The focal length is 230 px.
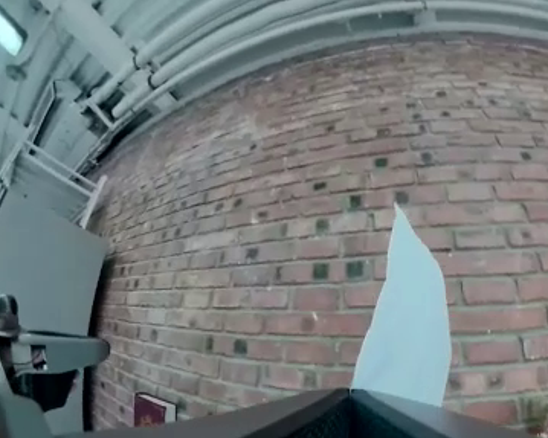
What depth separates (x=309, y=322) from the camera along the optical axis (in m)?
0.45

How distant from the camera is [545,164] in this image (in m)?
0.33

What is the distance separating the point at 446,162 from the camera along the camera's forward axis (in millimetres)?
471

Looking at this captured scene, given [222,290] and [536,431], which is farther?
[222,290]

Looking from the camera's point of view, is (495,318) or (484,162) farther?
(484,162)

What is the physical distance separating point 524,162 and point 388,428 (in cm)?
68.6

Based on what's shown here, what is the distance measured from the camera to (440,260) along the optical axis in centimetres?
36.9

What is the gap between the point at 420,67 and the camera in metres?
0.72

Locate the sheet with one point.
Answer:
(408,318)

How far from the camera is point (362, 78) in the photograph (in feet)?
2.68

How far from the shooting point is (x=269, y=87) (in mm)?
1102

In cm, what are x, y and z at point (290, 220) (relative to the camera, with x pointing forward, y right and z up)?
(61.2, 4.2, -0.3)

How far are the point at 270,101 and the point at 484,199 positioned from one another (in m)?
0.91

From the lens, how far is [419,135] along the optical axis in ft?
1.82

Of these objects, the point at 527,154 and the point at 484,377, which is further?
the point at 527,154

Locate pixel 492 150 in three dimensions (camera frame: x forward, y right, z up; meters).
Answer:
(0.424, 0.527, 0.217)

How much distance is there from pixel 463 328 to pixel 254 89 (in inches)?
51.41

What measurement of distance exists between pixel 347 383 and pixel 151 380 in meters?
0.62
